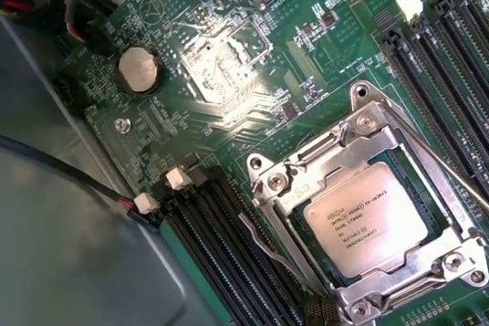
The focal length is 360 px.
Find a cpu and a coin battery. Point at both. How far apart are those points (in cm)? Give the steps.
Cpu: pixel (366, 219), depth ≈ 14.9 cm
Coin battery: pixel (139, 69), depth ≈ 16.1 cm
Offset in the image plane ≈ 12.0 cm
Depth offset = 16.1 - 14.9 = 1.2 cm
Distance = sqrt(offset in the image plane^2 + depth offset^2) = sqrt(12.0^2 + 1.2^2) = 12.1 cm
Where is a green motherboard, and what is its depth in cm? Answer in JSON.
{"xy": [300, 29], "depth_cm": 14.9}
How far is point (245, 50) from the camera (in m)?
0.15
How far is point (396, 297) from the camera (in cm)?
15.4
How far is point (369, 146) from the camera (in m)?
0.14
